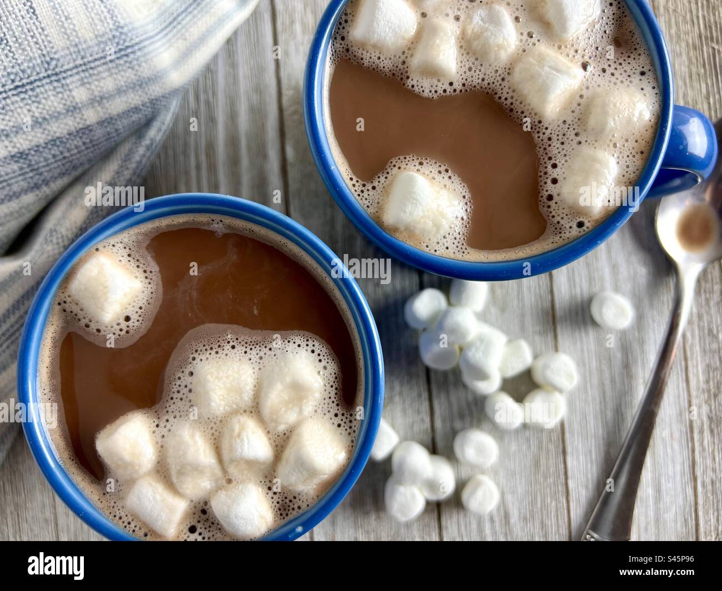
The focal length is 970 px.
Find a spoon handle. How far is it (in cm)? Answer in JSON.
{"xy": [640, 427], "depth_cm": 29.4}
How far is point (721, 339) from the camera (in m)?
0.302
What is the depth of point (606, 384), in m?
0.300
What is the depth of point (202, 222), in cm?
25.0
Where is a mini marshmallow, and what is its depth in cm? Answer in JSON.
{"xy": [420, 206], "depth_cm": 24.5}
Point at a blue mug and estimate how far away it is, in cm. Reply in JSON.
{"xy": [199, 208], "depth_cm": 24.5}
